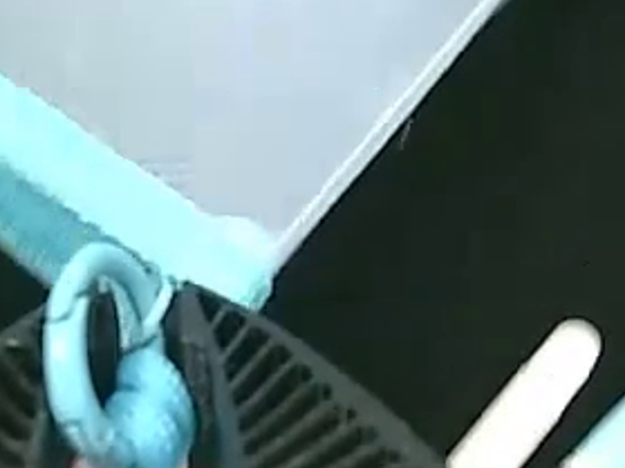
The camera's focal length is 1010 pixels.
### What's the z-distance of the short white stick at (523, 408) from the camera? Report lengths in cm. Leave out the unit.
23.5

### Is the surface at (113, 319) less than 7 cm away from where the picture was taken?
no

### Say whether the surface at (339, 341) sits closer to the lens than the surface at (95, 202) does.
no

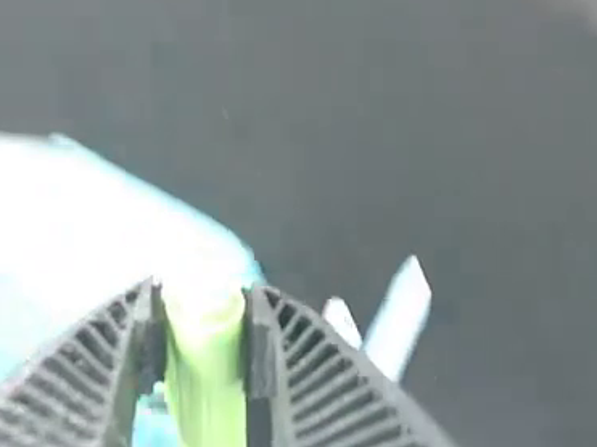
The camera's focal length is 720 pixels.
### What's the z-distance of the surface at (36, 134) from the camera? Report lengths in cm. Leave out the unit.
40.8

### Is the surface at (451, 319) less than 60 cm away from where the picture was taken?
yes

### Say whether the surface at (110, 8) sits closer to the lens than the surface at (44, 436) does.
no

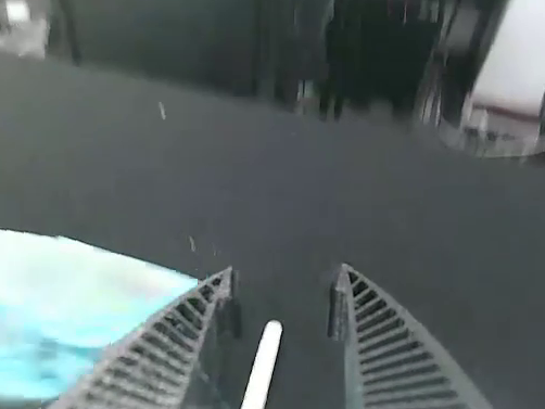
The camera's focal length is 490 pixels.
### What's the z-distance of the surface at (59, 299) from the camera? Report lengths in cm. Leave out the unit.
34.3

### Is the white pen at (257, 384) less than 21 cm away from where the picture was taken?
no

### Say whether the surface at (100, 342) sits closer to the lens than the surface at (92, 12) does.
yes

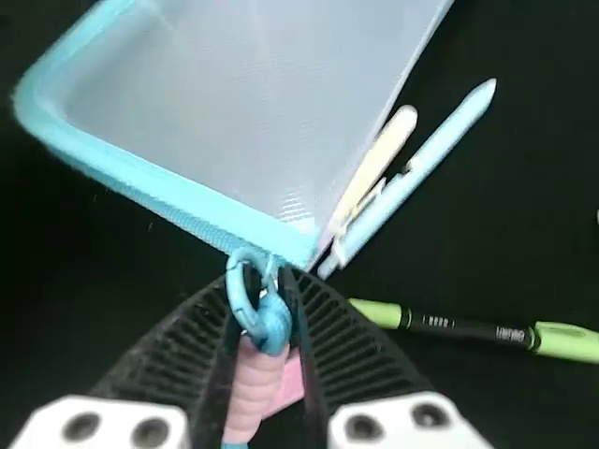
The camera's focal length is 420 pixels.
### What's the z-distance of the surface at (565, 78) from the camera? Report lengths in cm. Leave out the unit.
25.0

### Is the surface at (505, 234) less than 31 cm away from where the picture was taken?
yes

